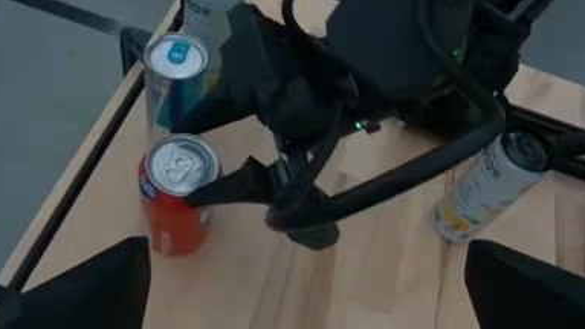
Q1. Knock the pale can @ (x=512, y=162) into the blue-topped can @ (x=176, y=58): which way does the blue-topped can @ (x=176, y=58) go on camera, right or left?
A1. left

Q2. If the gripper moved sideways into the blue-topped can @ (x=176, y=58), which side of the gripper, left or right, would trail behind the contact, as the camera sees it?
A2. right

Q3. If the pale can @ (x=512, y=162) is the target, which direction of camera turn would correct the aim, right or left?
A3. right

